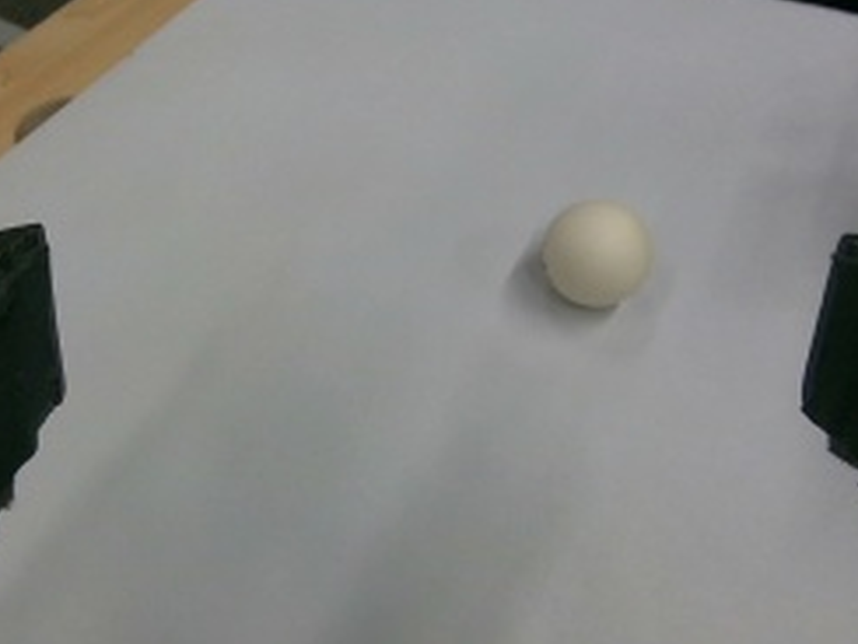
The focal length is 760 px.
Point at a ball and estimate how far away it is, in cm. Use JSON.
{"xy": [597, 253], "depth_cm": 26.8}
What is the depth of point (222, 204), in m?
0.34
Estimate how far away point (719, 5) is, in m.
0.42
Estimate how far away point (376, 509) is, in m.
0.24
